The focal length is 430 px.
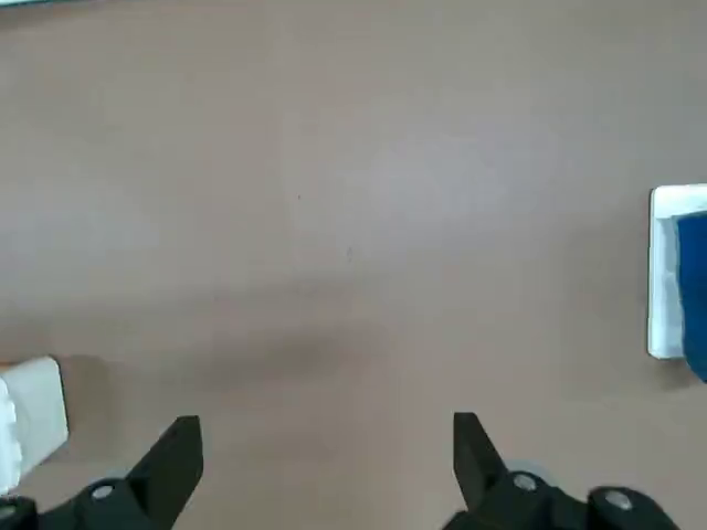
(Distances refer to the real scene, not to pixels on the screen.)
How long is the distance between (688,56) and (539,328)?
0.407 meters

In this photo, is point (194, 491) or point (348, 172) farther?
point (194, 491)

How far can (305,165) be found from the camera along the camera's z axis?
58.8 centimetres

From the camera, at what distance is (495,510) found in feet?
0.280

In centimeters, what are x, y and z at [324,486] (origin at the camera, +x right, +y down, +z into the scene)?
(-4.5, 32.4, 62.8)

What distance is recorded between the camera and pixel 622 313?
0.592 metres

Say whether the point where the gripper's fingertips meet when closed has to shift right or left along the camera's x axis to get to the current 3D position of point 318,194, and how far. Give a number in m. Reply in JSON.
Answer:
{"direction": "left", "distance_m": 0.041}

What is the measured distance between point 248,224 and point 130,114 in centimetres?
22.2

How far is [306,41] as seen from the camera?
0.572m

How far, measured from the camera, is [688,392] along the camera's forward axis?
0.600 metres

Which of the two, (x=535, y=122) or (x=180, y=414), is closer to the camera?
(x=535, y=122)

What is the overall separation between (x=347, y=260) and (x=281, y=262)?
0.093m

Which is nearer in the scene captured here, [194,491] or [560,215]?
[560,215]

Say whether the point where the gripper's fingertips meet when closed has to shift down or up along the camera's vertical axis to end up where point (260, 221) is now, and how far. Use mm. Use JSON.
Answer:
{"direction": "up", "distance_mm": 118}

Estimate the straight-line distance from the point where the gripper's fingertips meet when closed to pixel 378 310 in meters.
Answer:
0.449

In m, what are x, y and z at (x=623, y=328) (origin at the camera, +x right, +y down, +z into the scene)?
(0.376, 0.086, 0.594)

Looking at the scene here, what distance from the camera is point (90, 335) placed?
0.618 meters

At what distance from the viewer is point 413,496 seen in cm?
62.5

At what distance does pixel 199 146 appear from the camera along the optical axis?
0.589m

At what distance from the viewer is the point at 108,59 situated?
1.909 ft

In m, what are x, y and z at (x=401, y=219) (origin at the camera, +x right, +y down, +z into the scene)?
(0.064, -0.066, 0.590)

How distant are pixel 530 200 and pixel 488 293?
0.139m

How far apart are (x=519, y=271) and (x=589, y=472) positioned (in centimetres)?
31.3

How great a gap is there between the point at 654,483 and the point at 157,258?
0.782m

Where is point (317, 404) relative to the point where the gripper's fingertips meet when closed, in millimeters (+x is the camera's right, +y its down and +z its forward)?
(-45, 145, 462)
